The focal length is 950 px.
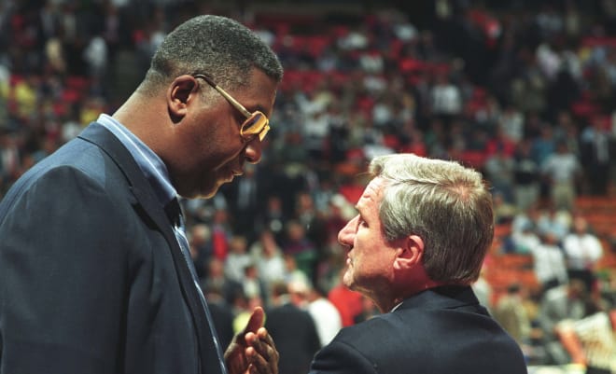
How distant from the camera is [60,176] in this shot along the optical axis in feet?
5.46

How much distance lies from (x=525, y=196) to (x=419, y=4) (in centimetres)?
797

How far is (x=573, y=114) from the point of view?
19.4 m

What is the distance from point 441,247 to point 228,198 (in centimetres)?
1204

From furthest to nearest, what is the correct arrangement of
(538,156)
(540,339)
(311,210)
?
(538,156), (311,210), (540,339)

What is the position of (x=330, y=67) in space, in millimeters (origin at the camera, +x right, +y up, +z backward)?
(456, 2382, -18891)

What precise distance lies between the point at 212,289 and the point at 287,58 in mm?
8919

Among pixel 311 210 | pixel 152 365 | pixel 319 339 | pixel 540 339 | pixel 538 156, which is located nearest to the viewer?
pixel 152 365

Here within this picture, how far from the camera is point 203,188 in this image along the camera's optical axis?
206 cm

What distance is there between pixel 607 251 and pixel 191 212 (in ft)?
24.1

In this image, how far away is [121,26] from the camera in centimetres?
1659

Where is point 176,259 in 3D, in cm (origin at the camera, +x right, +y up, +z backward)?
(-25, -14, -183)

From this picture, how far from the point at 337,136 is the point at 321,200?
90.9 inches

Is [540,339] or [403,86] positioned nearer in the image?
[540,339]

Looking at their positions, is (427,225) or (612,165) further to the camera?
(612,165)

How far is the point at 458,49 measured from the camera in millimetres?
21031

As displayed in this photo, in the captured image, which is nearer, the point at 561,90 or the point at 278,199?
the point at 278,199

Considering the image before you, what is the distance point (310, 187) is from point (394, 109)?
3.79m

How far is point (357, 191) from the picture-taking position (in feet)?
47.5

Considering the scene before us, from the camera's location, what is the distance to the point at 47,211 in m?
1.63

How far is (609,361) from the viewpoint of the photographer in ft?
26.9

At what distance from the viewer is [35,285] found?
1604 millimetres

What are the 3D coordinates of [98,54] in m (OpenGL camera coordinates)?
(-3.58, 2.26, -16.17)
